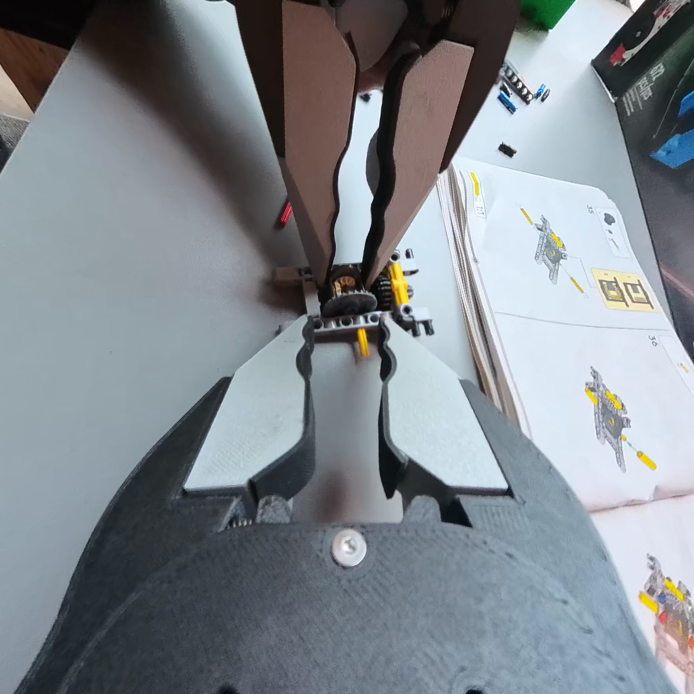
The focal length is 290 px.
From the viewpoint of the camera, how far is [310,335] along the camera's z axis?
12.4 cm

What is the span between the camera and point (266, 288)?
0.535ft

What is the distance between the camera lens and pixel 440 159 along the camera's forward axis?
124mm

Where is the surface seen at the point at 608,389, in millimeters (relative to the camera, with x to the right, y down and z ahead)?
(180, 29, 200)

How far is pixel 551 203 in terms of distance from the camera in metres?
0.259

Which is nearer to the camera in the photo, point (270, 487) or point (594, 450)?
point (270, 487)

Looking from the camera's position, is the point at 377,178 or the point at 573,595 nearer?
the point at 573,595

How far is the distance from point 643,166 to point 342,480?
44.3 cm

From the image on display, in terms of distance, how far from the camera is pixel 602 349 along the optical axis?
0.700ft

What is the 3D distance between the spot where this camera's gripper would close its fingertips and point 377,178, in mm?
77

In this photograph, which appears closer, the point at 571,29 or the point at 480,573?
the point at 480,573

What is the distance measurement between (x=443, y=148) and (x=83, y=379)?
0.599ft

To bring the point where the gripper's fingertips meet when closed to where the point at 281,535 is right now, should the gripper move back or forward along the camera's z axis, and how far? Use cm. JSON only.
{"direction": "back", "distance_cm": 10.2}

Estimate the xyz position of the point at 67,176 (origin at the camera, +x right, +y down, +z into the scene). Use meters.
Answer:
(-0.145, -0.088, 0.151)

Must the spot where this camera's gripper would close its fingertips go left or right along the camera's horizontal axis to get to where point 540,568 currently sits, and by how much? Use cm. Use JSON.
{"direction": "right", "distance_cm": 3.4}

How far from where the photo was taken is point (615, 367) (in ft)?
0.689

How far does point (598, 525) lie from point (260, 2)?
0.281 m

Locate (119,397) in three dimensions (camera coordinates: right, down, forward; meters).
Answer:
(-0.100, 0.022, 0.128)

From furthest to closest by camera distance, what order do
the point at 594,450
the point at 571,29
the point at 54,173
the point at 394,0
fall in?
the point at 571,29 → the point at 594,450 → the point at 54,173 → the point at 394,0

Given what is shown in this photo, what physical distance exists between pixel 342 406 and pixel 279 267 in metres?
0.087

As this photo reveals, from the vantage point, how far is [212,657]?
1.52 inches

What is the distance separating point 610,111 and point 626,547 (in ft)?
1.524

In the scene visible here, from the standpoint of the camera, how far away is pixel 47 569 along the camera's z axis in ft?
0.347

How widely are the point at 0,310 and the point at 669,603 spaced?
0.372 metres

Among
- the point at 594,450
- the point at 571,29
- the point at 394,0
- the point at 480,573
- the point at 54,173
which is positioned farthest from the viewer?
the point at 571,29

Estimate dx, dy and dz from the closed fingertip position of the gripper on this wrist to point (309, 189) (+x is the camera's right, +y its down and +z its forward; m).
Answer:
(-0.015, -0.051, -0.033)

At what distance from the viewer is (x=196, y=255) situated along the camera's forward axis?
0.157 m
